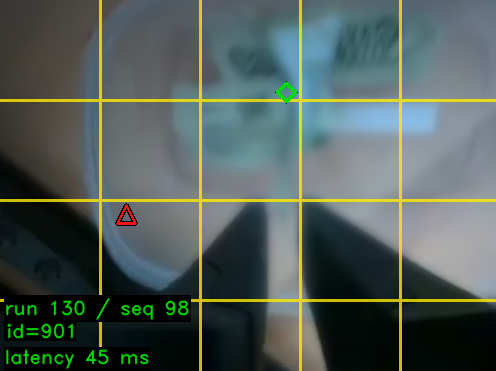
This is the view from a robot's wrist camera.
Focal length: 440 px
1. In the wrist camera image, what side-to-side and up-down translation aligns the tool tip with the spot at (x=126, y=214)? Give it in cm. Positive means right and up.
-5.7, -3.7
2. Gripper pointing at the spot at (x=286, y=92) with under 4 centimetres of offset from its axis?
Yes
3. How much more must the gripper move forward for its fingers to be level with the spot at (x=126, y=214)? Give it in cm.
6.4
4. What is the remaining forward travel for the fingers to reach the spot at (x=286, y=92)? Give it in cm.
4.5
